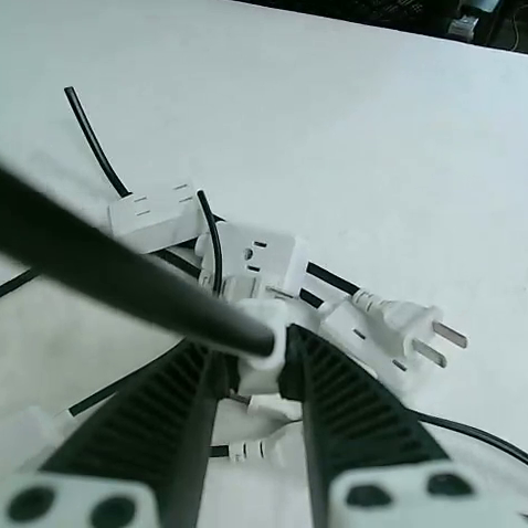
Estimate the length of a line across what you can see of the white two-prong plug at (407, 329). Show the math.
True size ~ 2.5 cm
Endpoints: (400, 359), (413, 304)
Size in the image = sqrt((413 - 400)**2 + (359 - 304)**2) = 57 px
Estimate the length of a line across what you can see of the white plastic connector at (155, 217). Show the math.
True size ~ 2.8 cm
Endpoints: (149, 195), (165, 248)
Size in the image = sqrt((165 - 149)**2 + (248 - 195)**2) = 55 px
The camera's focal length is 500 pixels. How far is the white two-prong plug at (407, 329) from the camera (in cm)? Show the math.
Depth = focal length * true size / size in the image = 500 * 2.5 / 57 = 21.9 cm
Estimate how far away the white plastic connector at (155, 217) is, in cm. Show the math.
Depth = focal length * true size / size in the image = 500 * 2.8 / 55 = 25.5 cm
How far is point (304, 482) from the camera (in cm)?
20.7
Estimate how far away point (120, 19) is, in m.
0.415
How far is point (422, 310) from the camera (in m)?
0.215
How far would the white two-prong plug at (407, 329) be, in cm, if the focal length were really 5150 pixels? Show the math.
Depth = focal length * true size / size in the image = 5150 * 2.5 / 57 = 225.9 cm
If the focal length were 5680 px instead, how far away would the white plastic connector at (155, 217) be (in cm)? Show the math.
Depth = focal length * true size / size in the image = 5680 * 2.8 / 55 = 289.2 cm
